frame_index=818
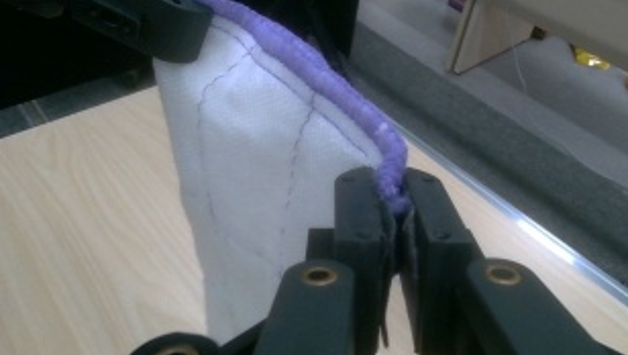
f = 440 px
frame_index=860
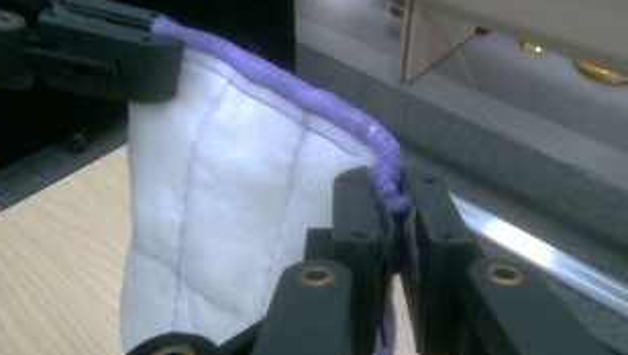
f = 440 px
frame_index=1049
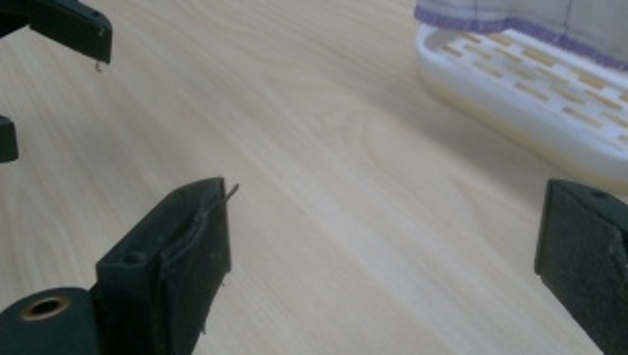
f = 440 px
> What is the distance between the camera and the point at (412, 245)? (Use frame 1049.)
0.22 metres
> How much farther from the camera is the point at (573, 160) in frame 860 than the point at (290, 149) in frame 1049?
1.17 metres
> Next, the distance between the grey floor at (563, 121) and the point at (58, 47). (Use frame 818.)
1.69 metres
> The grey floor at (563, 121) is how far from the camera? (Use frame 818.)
1.61 metres
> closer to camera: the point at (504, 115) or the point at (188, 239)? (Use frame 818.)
the point at (188, 239)
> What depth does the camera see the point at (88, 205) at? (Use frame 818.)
0.47 metres
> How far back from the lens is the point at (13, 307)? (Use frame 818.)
0.39 metres
